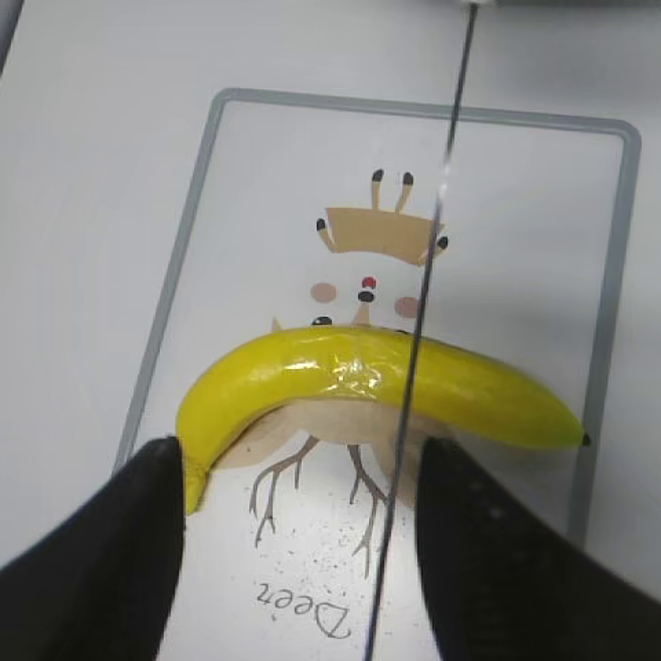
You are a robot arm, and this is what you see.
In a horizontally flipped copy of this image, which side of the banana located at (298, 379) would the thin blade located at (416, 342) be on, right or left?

Left.

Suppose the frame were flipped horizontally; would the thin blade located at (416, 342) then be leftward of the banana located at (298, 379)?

Yes.

